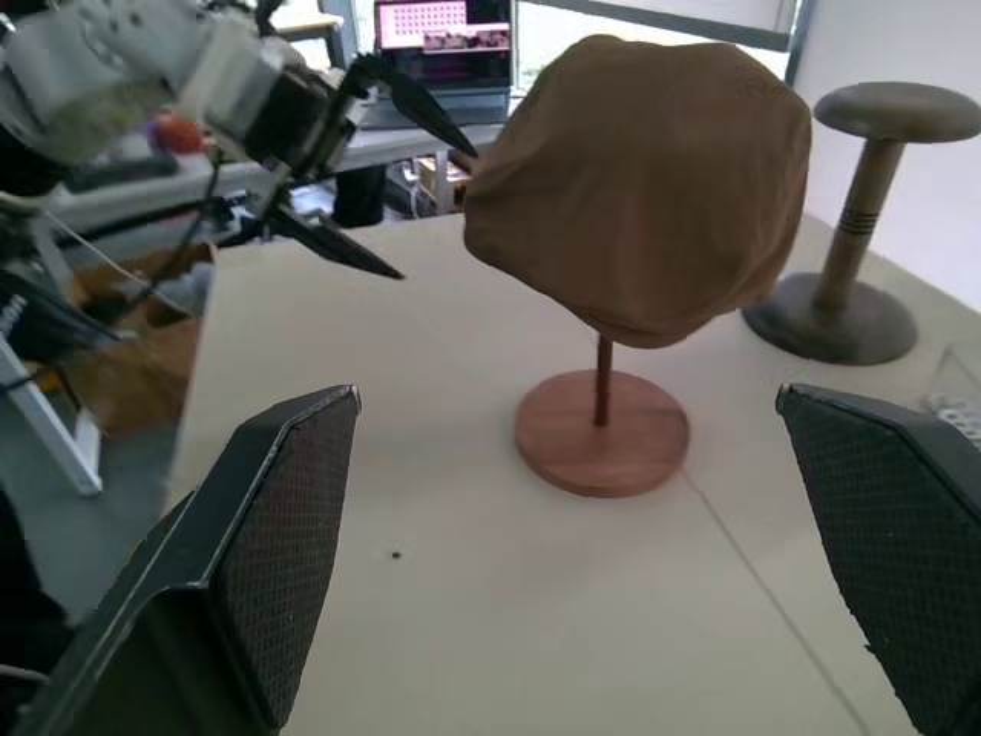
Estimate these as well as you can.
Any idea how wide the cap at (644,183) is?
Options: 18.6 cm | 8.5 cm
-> 18.6 cm
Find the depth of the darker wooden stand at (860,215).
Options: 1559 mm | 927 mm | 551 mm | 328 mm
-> 551 mm
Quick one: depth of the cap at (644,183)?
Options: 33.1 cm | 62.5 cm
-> 33.1 cm
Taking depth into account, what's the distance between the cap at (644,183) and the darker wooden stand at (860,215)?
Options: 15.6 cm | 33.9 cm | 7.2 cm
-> 33.9 cm
